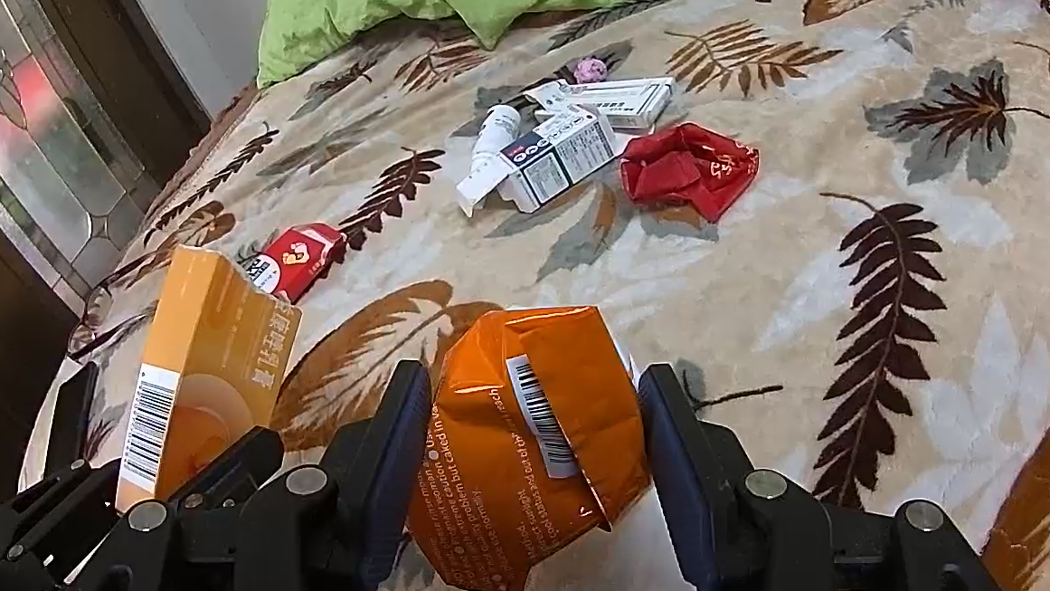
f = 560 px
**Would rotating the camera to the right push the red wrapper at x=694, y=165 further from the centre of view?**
no

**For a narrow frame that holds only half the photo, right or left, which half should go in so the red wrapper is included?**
right

